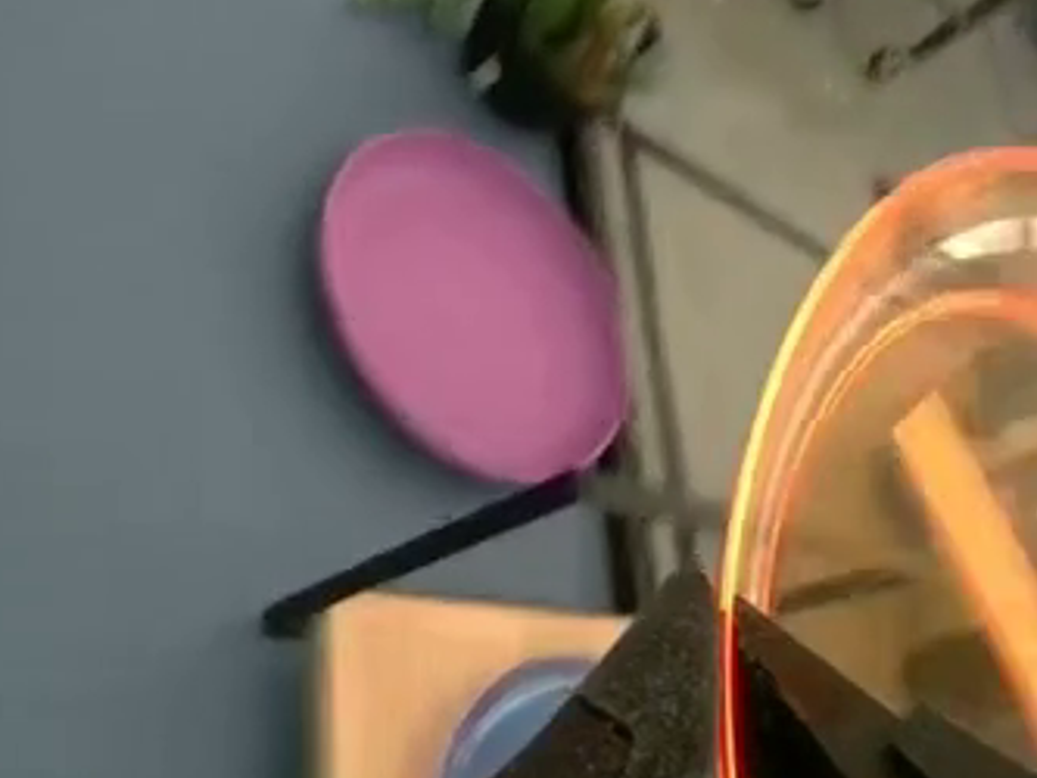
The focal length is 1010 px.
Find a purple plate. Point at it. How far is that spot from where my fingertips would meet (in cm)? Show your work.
Where the fingertips would meet: at (703, 612), depth ~ 10.9 cm
Purple plate: at (465, 275), depth ~ 53.7 cm
Ahead = object depth - fingertip depth = 53.7 - 10.9 = 42.8 cm
Right of the fingertips ~ -8.5 cm
Down from the fingertips ~ -10.6 cm
Straight-line distance = sqrt(ahead**2 + right**2 + down**2) = sqrt(42.8**2 + (-8.5)**2 + (-10.6)**2) = 44.9 cm
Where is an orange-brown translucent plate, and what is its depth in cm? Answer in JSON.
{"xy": [1032, 449], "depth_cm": 16.8}
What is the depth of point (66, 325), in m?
0.376
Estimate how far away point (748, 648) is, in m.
0.089
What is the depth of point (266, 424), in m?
0.424
